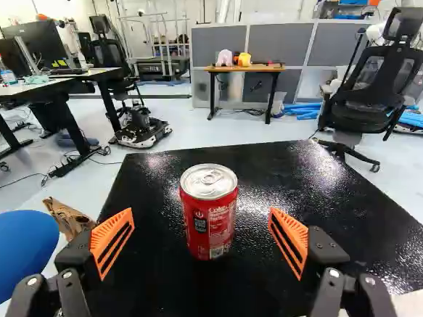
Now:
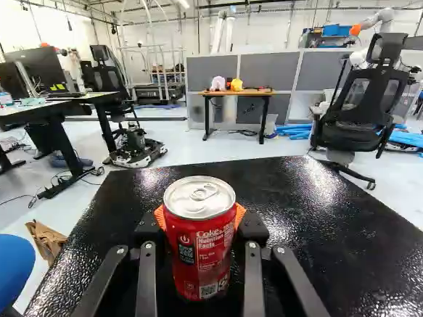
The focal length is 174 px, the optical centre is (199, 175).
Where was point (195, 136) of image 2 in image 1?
[200, 115]
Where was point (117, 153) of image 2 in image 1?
[122, 133]
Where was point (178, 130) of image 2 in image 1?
[183, 108]
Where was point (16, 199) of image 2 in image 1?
[28, 178]
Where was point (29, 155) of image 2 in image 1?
[35, 134]
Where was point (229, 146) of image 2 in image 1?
[234, 125]
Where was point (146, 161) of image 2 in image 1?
[151, 141]
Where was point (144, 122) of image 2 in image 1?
[148, 99]
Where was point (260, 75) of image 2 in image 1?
[270, 49]
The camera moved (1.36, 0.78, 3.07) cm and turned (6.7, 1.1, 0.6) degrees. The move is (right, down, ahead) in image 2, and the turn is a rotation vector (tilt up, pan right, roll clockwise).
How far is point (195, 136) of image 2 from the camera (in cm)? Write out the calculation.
In image 1: (200, 115)
Lens distortion: small
Without the rotation = (200, 115) rotated by (-6.7, -1.1, -0.6) degrees = (196, 137)
Shift in x = 196 − 195 = 1 px, too small to triangulate
Estimated depth ≈ 298.8 cm
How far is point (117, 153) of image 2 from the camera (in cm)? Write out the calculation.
In image 1: (122, 133)
Lens distortion: small
Without the rotation = (122, 133) rotated by (-6.7, -1.1, -0.6) degrees = (119, 155)
Shift in x = 119 − 117 = 2 px, too small to triangulate
Estimated depth ≈ 211.2 cm
